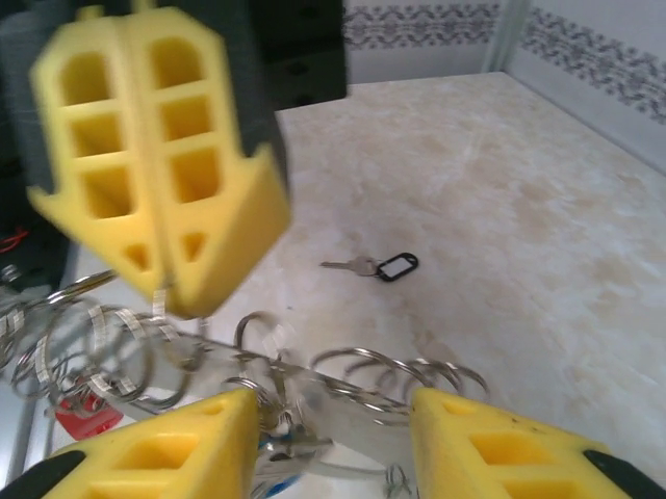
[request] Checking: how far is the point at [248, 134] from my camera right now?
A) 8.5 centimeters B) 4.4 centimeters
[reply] A
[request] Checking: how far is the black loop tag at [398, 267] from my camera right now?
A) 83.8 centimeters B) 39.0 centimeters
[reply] B
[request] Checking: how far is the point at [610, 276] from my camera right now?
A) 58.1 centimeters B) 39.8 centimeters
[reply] B
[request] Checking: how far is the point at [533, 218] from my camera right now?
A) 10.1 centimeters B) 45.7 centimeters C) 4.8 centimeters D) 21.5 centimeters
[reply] B
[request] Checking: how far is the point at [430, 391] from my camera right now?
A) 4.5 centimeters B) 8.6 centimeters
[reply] B
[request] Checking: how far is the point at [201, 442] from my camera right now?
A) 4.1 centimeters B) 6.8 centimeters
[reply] B
